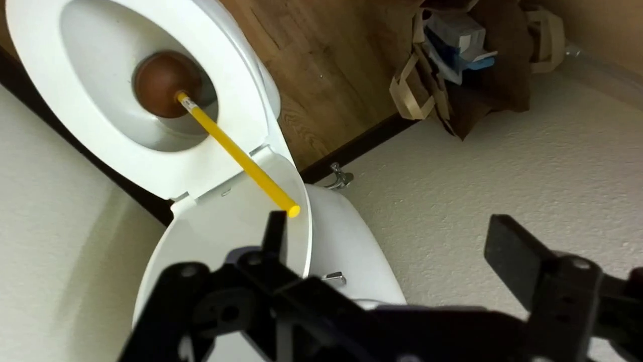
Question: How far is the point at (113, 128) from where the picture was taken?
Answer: The distance from the camera to the point at (113, 128) is 698 millimeters.

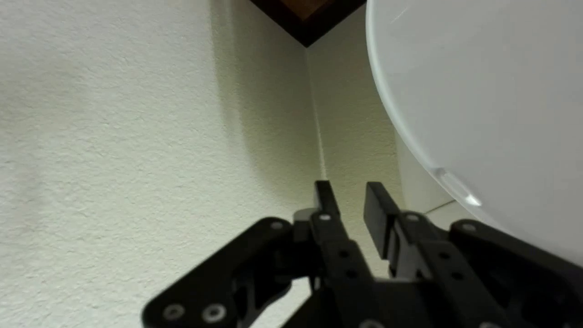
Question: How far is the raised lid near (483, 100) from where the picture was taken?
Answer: The distance from the camera to the raised lid near (483, 100) is 346 millimeters.

